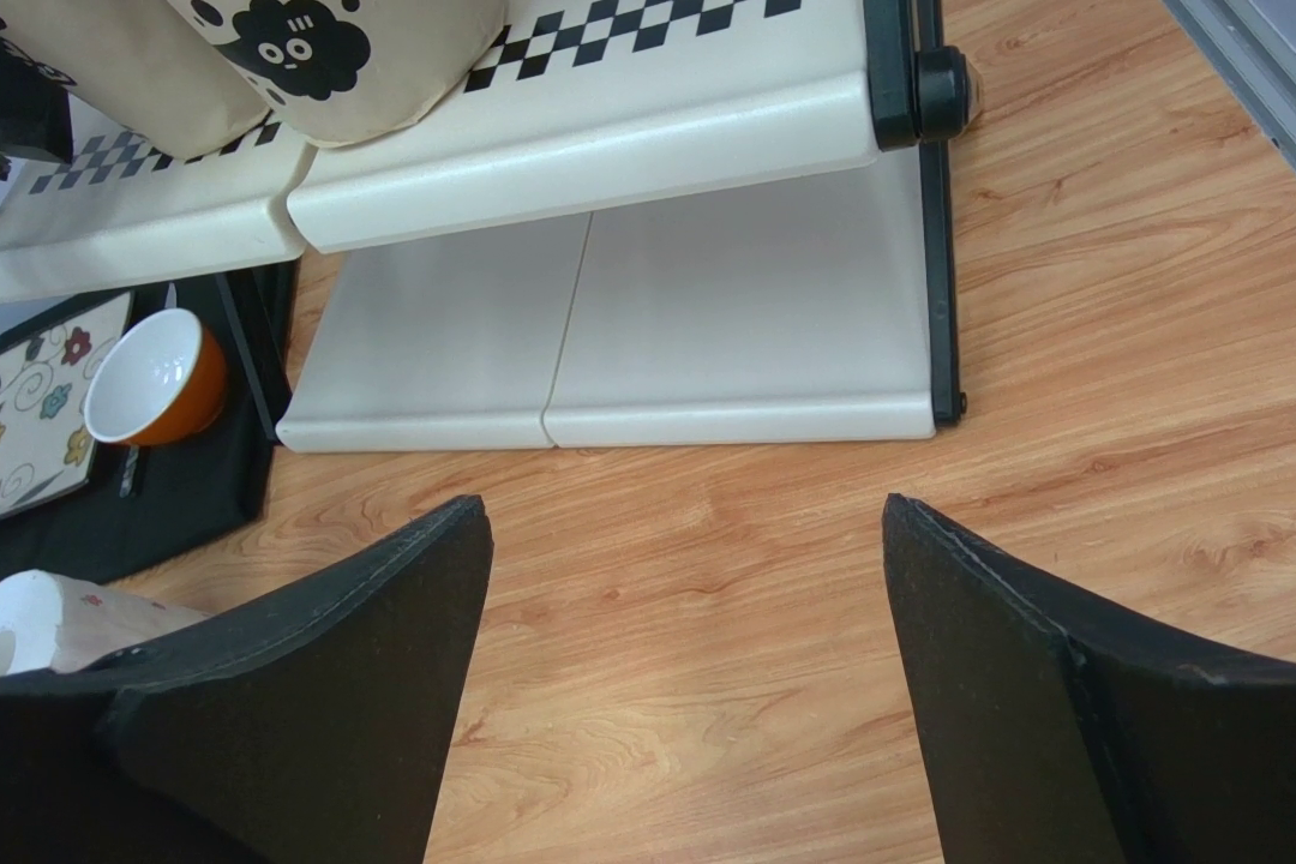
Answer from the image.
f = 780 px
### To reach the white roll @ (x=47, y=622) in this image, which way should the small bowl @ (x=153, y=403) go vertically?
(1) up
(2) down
2

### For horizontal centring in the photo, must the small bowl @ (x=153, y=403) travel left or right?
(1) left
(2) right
2

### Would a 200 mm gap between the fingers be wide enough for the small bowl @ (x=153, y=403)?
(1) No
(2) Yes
2

